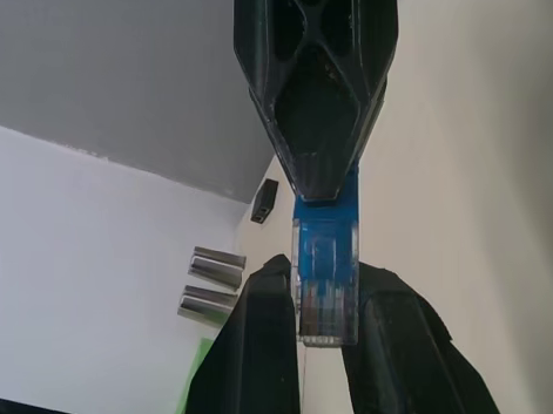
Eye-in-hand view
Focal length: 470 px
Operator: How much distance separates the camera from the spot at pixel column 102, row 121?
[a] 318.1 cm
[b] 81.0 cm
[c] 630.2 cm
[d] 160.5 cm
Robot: b
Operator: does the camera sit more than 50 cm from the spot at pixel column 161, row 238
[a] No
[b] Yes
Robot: b
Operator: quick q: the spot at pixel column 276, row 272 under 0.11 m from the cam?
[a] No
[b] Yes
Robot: b
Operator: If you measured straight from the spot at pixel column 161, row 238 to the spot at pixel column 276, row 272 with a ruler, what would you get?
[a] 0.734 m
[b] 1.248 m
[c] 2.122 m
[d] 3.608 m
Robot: a
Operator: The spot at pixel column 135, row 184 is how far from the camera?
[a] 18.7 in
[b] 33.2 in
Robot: b
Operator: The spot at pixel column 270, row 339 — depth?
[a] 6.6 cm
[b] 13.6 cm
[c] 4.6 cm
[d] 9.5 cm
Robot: a
